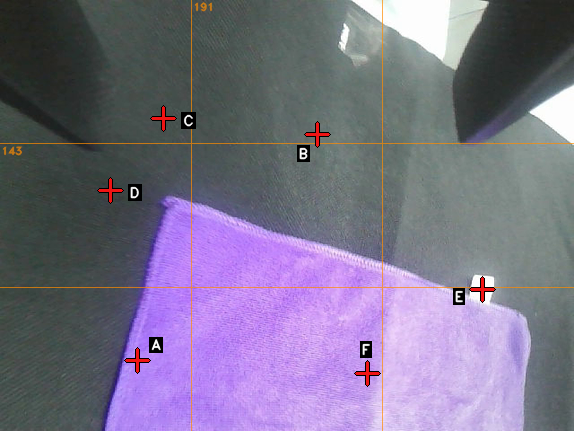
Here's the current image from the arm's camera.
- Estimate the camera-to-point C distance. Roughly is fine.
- ~0.24 meters
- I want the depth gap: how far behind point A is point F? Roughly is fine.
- ~0.07 meters
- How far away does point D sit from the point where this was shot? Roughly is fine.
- ~0.22 meters
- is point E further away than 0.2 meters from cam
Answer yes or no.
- Yes
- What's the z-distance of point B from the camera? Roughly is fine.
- ~0.29 meters
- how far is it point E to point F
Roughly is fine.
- ~0.13 meters
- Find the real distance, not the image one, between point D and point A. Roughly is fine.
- ~0.08 meters
